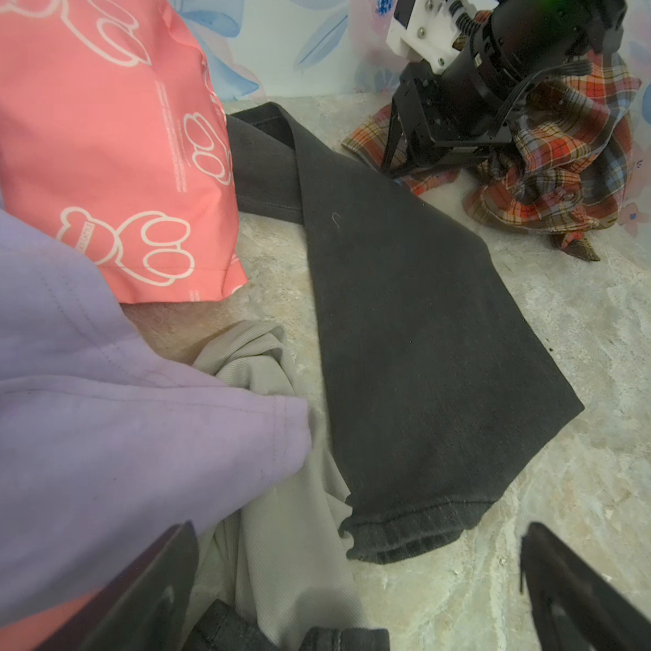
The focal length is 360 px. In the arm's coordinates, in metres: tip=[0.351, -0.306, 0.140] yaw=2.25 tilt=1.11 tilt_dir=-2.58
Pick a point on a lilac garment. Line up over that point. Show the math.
Lilac garment: at (35, 444)
Where the gripper would land: (302, 579)
Gap right in the image ≈ -0.110 m
Gap up in the image ≈ 0.035 m
Image right, in the arm's axes = (cos(yaw), sin(yaw)) = (cos(2.25), sin(2.25)) = (-0.628, 0.778)
Image up, in the arm's axes = (-sin(yaw), cos(yaw)) = (-0.778, -0.628)
Move = gap right × image right + gap up × image up = -0.110 × (-0.628, 0.778) + 0.035 × (-0.778, -0.628) = (0.042, -0.108) m
Goal = tip + move = (0.351, -0.306) + (0.042, -0.108) = (0.393, -0.414) m
Distance to move = √(0.042² + (-0.108)²) = 0.116 m
Lined up before moving (within 0.02 m)? 0.116 ≥ 0.02, so no
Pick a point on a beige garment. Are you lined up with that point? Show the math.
Beige garment: at (274, 563)
Where the gripper would land: (302, 579)
Gap right in the image ≈ -0.015 m
Gap up in the image ≈ 0.006 m
Image right, in the arm's axes = (cos(yaw), sin(yaw)) = (cos(2.25), sin(2.25)) = (-0.628, 0.778)
Image up, in the arm's axes = (-sin(yaw), cos(yaw)) = (-0.778, -0.628)
Move = gap right × image right + gap up × image up = -0.015 × (-0.628, 0.778) + 0.006 × (-0.778, -0.628) = (0.005, -0.015) m
Goal = tip + move = (0.351, -0.306) + (0.005, -0.015) = (0.356, -0.321) m
Distance to move = √(0.005² + (-0.015)²) = 0.016 m
Lined up (within 0.02 m)? 0.016 < 0.02, so yes
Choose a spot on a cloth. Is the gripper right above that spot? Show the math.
Cloth: at (451, 396)
Where the gripper would land: (302, 579)
Gap right in the image ≈ 0.102 m
Gap up in the image ≈ 0.109 m
Image right, in the arm's axes = (cos(yaw), sin(yaw)) = (cos(2.25), sin(2.25)) = (-0.628, 0.778)
Image up, in the arm's axes = (-sin(yaw), cos(yaw)) = (-0.778, -0.628)
Move = gap right × image right + gap up × image up = 0.102 × (-0.628, 0.778) + 0.109 × (-0.778, -0.628) = (-0.149, 0.011) m
Goal = tip + move = (0.351, -0.306) + (-0.149, 0.011) = (0.202, -0.295) m
Distance to move = √((-0.149)² + 0.011²) = 0.149 m
Lined up (within 0.02 m)? 0.149 ≥ 0.02, so no
